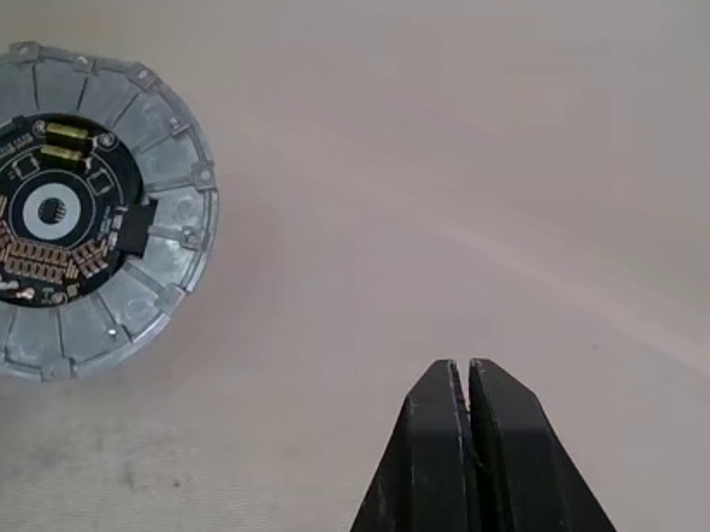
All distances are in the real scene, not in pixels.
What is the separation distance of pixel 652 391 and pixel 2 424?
0.21 meters

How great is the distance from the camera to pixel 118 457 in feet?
0.64

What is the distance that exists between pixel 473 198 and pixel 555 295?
5.8 centimetres

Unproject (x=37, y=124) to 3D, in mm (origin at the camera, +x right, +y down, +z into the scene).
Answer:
(-87, -39, 192)

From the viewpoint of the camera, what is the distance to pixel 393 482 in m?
0.07

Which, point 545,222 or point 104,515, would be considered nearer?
point 104,515

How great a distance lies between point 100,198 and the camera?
0.19m

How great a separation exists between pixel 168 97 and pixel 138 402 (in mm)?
89

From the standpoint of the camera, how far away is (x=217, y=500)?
18.9 cm

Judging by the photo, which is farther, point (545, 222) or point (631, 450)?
point (545, 222)

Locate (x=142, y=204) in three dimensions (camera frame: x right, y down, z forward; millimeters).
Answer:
(-57, -17, 188)

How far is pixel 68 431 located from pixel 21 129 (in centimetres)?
8.6

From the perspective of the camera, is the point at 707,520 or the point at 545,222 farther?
the point at 545,222

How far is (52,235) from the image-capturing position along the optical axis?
0.19 metres

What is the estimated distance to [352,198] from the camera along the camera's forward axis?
28.1 cm

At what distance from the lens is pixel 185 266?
18.1 centimetres

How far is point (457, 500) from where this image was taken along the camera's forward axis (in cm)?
6.9

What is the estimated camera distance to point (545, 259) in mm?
273

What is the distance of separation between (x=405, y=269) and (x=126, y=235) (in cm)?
10.8

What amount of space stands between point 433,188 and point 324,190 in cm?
4.7

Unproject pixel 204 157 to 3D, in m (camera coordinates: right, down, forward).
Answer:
(-0.040, -0.029, 0.186)
